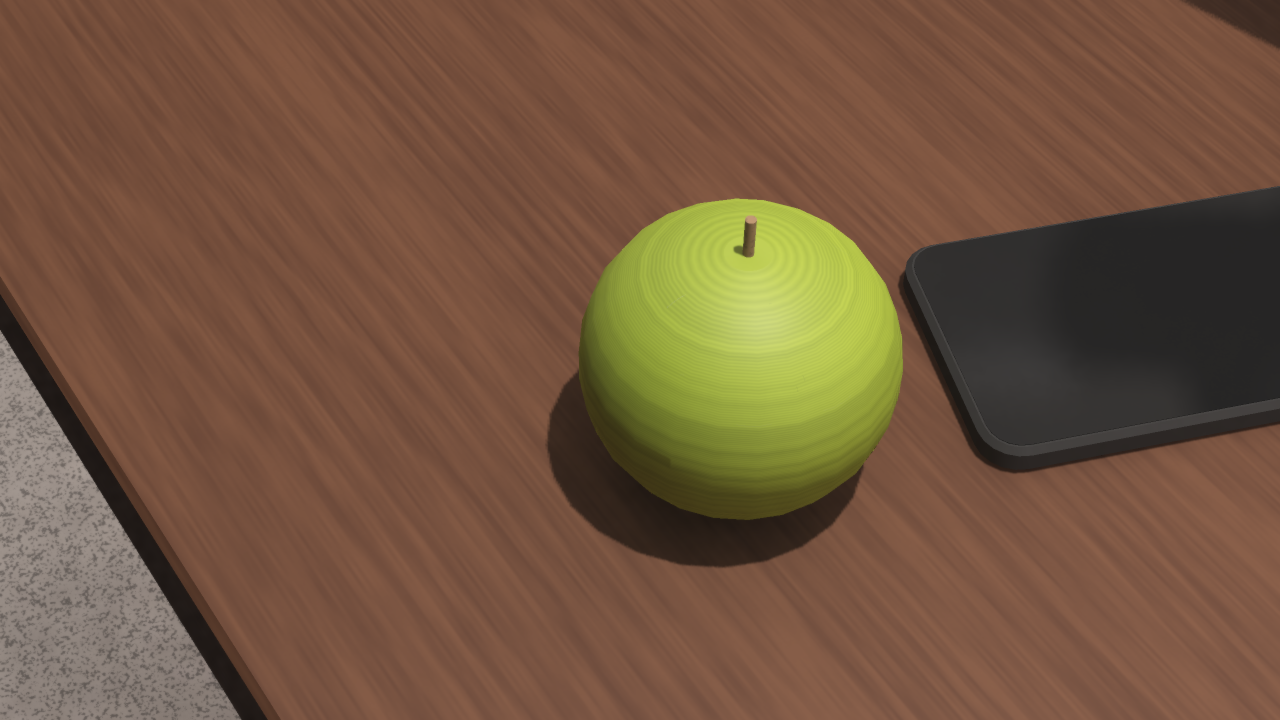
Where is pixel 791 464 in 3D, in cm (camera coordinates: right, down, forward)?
(3.2, 2.2, 46.1)

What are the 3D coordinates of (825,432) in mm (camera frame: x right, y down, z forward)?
(39, 15, 460)

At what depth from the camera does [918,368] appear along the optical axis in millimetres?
532

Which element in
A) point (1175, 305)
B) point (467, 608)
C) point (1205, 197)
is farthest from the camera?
point (1205, 197)

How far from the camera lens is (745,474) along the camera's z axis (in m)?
0.462

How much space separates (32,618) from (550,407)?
0.770 m

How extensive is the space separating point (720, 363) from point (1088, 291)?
5.09 inches

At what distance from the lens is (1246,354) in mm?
526

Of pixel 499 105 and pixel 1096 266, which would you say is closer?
pixel 1096 266

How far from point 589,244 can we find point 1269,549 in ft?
0.604

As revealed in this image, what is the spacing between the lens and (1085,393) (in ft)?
1.695

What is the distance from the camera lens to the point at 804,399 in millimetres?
455

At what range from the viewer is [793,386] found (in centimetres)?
45.4

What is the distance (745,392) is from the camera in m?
0.453

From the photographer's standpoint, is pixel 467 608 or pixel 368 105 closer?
pixel 467 608

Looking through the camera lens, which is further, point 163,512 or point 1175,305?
point 1175,305

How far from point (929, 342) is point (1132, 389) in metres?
0.050

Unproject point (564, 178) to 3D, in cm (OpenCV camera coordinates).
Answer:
(-2.0, -4.8, 57.5)

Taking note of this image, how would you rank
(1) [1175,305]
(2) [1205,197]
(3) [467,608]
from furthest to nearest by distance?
1. (2) [1205,197]
2. (1) [1175,305]
3. (3) [467,608]

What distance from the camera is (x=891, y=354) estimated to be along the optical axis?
471 mm

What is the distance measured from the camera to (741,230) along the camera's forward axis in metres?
0.468

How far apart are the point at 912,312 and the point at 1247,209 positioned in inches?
3.69

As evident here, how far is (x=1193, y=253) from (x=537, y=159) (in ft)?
0.565
